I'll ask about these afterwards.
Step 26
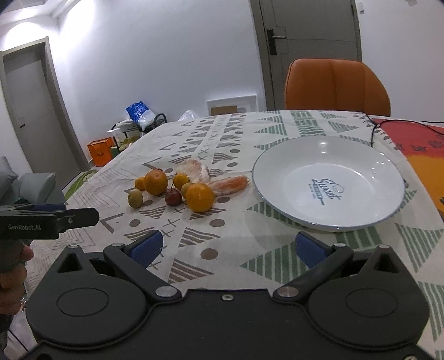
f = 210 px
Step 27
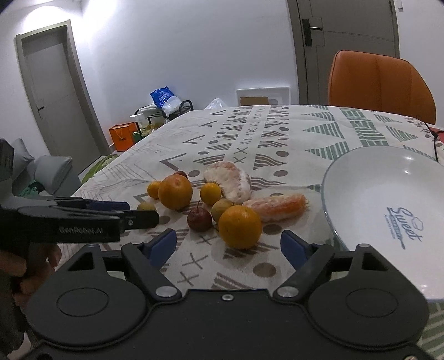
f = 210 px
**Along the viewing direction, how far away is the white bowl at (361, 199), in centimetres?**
18.9

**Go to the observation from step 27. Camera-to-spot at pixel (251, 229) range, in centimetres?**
16.8

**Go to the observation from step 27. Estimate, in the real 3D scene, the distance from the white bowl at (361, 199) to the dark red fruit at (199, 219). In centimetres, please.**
17.3

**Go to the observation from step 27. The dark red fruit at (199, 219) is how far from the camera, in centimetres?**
20.3

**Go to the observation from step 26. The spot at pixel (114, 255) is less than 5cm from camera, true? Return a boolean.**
false

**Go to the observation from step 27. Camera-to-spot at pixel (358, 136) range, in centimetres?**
30.4

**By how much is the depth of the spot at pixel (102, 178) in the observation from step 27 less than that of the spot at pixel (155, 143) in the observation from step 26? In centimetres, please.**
19.3

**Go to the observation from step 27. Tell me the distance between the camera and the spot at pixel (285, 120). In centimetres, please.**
40.0

